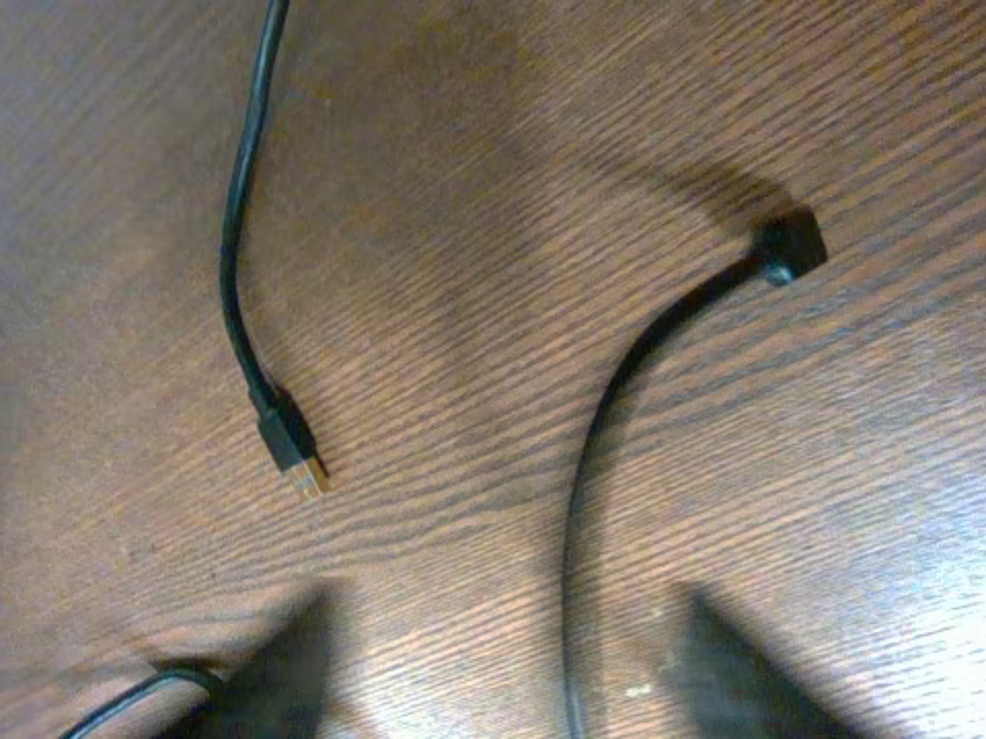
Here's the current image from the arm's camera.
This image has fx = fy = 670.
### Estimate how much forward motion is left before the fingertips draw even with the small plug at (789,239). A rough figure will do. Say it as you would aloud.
Ninety-two millimetres

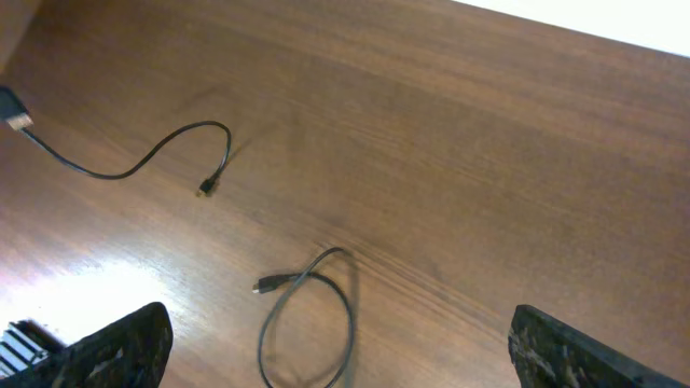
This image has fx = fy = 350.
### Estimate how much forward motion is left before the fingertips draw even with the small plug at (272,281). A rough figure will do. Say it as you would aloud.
Three hundred twenty-six millimetres

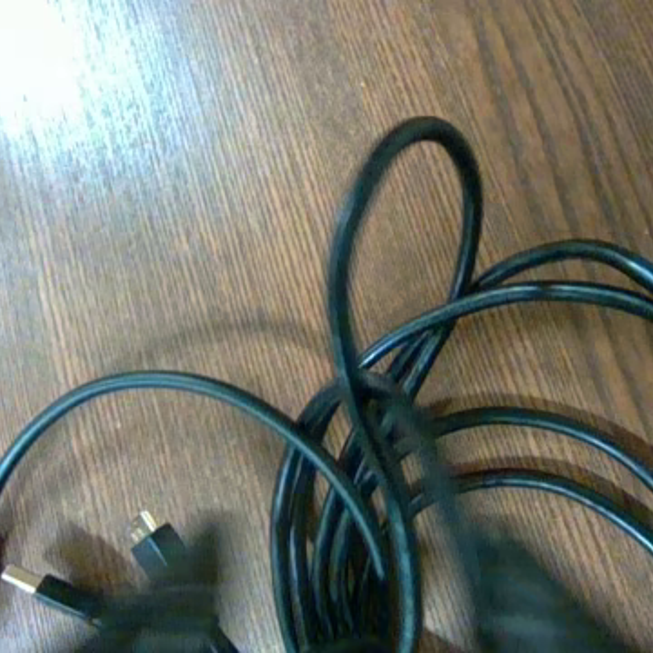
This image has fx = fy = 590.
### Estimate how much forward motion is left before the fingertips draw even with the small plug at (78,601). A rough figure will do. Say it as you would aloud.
Sixty-six millimetres

